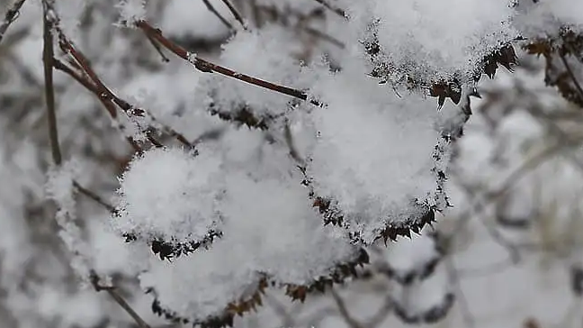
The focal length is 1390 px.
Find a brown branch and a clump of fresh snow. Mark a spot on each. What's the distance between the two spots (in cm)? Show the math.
Brown branch: at (212, 65), depth: about 43.0 cm
Clump of fresh snow: at (372, 152), depth: about 39.6 cm
Gap in the image plane: about 5.7 cm
Depth gap = 43.0 - 39.6 = 3.4 cm
Total distance = sqrt(gap in the image plane^2 + depth gap^2) = sqrt(5.7^2 + 3.4^2) = 6.6 cm
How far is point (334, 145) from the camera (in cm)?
40.4
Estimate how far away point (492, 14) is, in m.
0.385
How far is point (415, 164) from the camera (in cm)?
39.5
